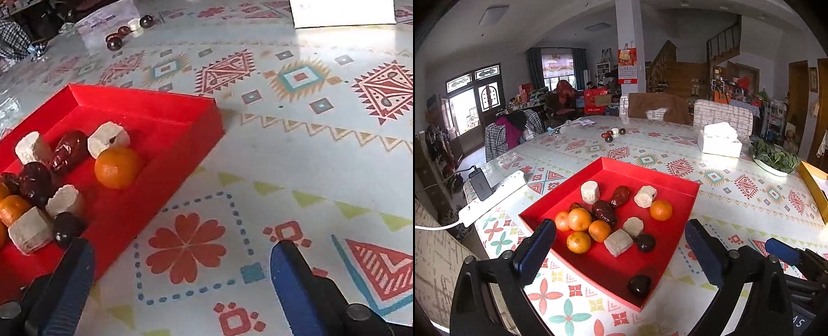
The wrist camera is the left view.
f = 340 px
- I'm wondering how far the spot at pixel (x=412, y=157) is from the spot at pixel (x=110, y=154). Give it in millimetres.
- Around 225 mm.
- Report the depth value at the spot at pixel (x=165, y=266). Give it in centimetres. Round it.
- Close to 20 cm.
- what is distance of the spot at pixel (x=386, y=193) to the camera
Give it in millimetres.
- Approximately 195 mm.
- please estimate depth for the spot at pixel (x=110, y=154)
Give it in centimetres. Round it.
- That's 25 cm.
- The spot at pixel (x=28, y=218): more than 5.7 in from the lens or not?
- Yes.
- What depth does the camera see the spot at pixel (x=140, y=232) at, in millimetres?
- Close to 230 mm.
